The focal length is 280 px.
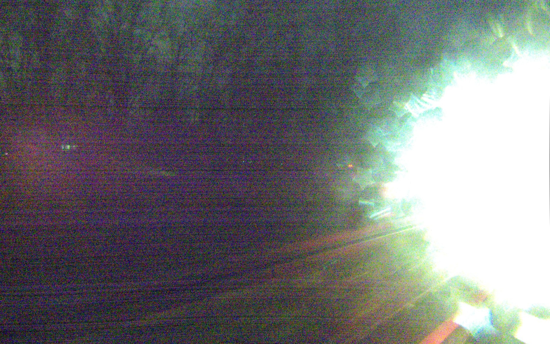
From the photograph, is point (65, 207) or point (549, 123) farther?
point (549, 123)

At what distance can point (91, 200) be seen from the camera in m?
3.39

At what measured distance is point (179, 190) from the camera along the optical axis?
16.0 feet

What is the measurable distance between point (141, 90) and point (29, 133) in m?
1.35

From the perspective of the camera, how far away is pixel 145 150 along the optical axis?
466 cm

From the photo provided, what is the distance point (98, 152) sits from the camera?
3629 mm

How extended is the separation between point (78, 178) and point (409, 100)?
35.6 meters

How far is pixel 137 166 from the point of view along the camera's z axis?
13.5 ft

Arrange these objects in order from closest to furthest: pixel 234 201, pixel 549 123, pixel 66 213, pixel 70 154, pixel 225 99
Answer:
pixel 66 213 < pixel 70 154 < pixel 225 99 < pixel 234 201 < pixel 549 123

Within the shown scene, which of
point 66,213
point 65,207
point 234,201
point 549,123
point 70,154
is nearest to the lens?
point 65,207

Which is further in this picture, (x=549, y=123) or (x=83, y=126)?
(x=549, y=123)

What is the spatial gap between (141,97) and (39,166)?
148 centimetres

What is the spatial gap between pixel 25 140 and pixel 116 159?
1095 millimetres

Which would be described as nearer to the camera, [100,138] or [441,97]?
[100,138]

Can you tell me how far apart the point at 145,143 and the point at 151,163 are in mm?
432

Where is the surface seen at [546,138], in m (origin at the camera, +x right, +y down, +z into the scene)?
(38.48, -4.12, 39.83)

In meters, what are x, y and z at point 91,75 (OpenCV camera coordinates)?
(-2.31, -1.15, 3.66)

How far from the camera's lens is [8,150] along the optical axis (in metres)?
3.10

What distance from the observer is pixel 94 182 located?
3814 mm

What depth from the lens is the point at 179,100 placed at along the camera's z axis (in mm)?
6320

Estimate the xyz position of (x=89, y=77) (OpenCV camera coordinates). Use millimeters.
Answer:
(-2390, -1147, 3735)

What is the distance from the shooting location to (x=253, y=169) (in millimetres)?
5225

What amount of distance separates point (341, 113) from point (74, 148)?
1095 inches
